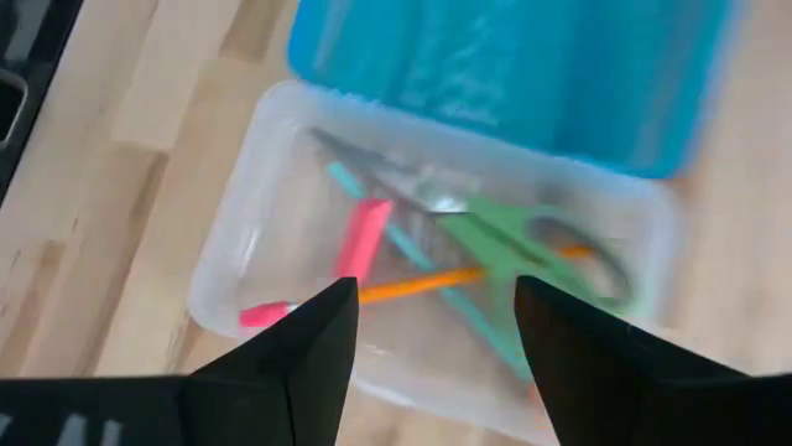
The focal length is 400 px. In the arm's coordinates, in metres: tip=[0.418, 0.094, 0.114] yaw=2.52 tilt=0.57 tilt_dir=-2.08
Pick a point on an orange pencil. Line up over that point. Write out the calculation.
Orange pencil: at (422, 288)
Where the gripper would land: (438, 298)
Gap right in the image ≈ -0.009 m
Gap up in the image ≈ 0.006 m
Image right, in the arm's axes = (cos(yaw), sin(yaw)) = (cos(2.52), sin(2.52)) = (-0.813, 0.582)
Image up, in the arm's axes = (-sin(yaw), cos(yaw)) = (-0.582, -0.813)
Move = gap right · image right + gap up · image up = -0.009 · (-0.813, 0.582) + 0.006 · (-0.582, -0.813) = (0.004, -0.010) m
Target = tip + move = (0.418, 0.094) + (0.004, -0.010) = (0.422, 0.084) m
Distance to move = √(0.004² + (-0.010)²) = 0.011 m
Lined up before moving (within 0.02 m)? 0.011 < 0.02, so yes
